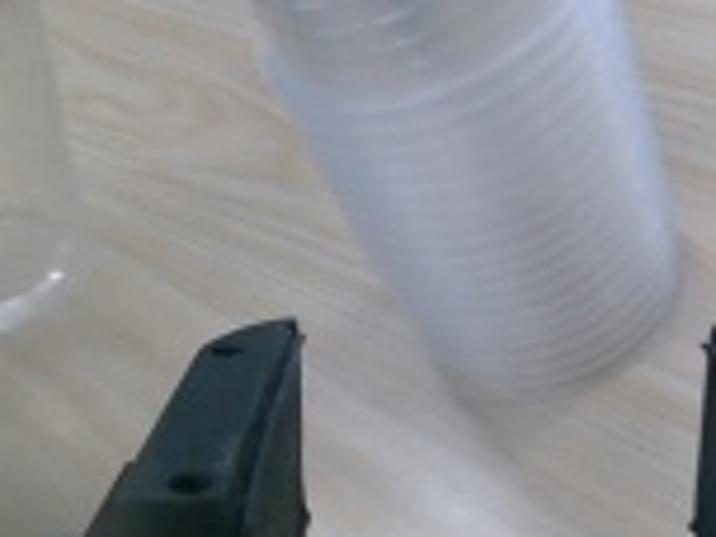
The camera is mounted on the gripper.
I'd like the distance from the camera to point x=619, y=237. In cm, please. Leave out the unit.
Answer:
22
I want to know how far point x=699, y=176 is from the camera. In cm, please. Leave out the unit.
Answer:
27
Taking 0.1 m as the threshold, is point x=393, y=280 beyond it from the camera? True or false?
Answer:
True.
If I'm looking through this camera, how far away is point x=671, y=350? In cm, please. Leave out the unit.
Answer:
23
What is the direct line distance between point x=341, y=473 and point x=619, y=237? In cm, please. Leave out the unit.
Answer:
9
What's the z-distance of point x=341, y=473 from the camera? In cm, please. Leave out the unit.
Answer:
25
